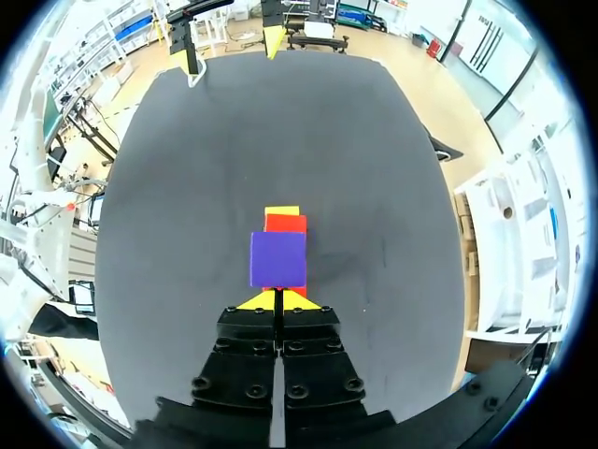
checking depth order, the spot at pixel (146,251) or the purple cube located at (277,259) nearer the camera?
purple cube located at (277,259)

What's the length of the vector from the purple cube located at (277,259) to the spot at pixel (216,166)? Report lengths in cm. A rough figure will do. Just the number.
22

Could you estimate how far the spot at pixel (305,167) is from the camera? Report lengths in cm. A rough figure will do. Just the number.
29

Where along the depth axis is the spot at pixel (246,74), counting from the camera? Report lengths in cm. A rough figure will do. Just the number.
36

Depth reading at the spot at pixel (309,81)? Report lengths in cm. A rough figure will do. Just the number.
35

